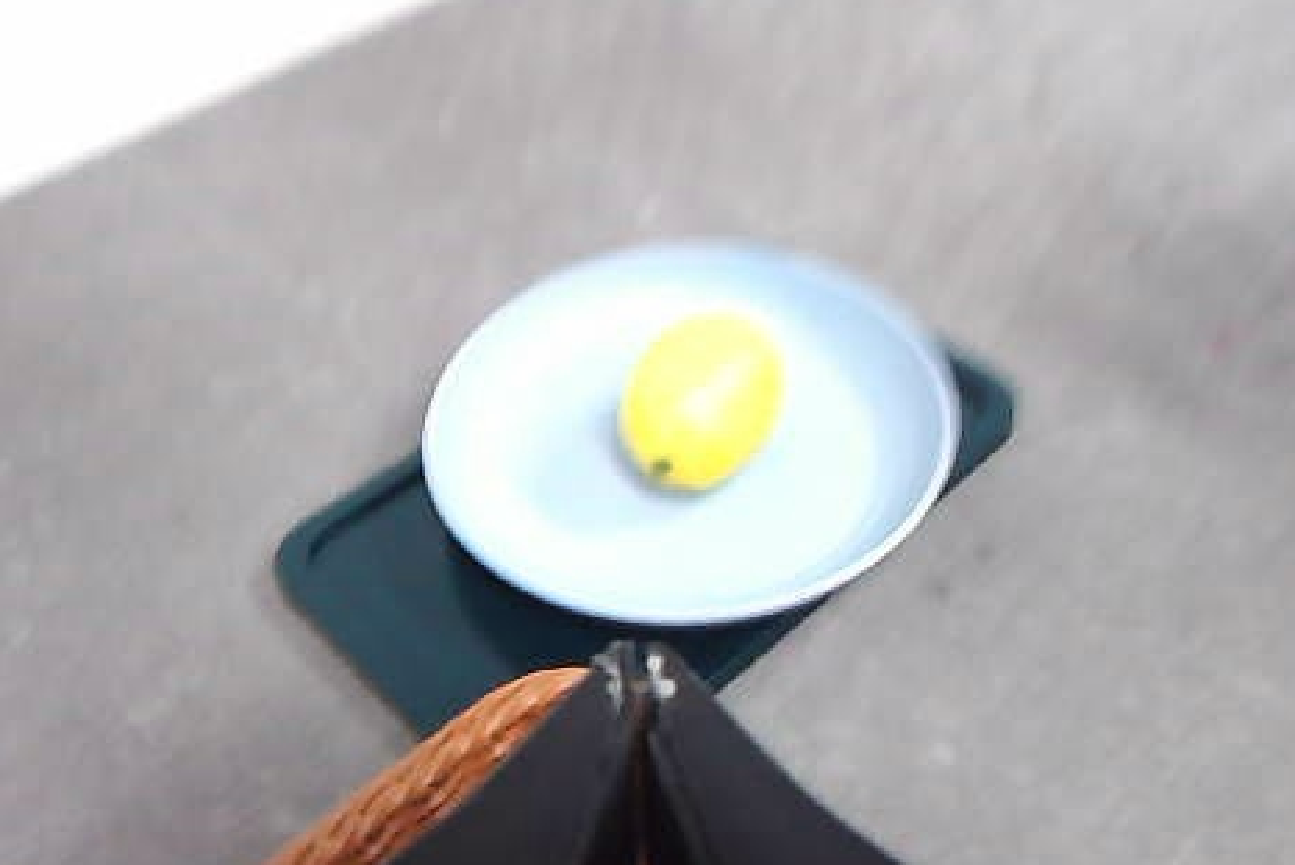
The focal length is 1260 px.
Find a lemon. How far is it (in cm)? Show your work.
Position in the image: (701, 399)
Opposite edges: (638, 464), (767, 334)
Apparent size = √((767 − 638)² + (464 − 334)²) = 183 px
Real size ≈ 7.2 cm
Depth = focal length × real size / apparent size = 1260 × 7.2 / 183 = 49.6 cm
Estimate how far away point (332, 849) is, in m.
0.33
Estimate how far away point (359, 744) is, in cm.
42.9
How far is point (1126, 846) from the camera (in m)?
0.38
